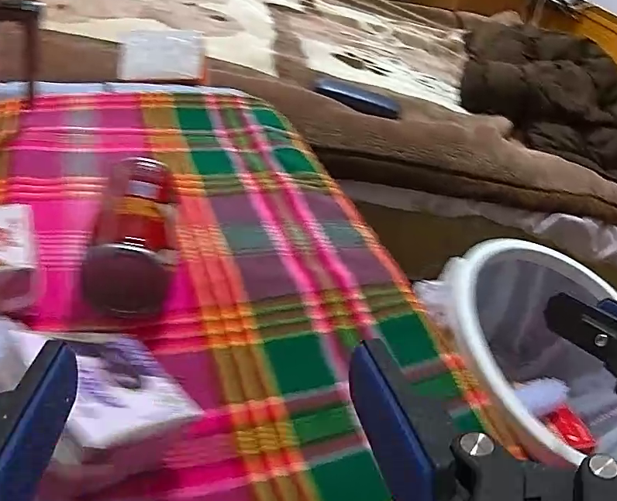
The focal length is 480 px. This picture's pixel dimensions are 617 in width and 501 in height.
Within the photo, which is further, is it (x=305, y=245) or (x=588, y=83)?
(x=588, y=83)

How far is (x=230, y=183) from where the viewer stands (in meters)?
0.36

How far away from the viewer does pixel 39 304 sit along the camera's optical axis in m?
0.22

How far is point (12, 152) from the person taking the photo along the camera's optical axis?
0.30 metres

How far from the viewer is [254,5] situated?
3.699 ft

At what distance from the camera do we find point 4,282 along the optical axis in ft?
0.62

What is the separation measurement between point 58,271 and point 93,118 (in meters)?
0.19

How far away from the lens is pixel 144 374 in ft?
0.57

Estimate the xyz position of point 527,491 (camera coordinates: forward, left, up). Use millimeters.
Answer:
(74, -43, -44)

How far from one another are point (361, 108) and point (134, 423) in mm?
677

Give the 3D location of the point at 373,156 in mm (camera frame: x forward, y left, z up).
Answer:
(640, -91, 125)

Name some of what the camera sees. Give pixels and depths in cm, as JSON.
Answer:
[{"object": "small white-and-purple cardboard box", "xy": [118, 406], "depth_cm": 14.2}, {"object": "red can", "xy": [132, 244], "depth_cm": 21.1}]

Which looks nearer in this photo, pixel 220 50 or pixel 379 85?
pixel 220 50

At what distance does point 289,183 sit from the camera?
376 mm

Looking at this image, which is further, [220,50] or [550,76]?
[550,76]

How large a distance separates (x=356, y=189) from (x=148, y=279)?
0.47 meters

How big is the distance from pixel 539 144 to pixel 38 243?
87.6 cm

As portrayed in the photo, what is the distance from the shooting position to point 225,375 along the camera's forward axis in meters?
0.23
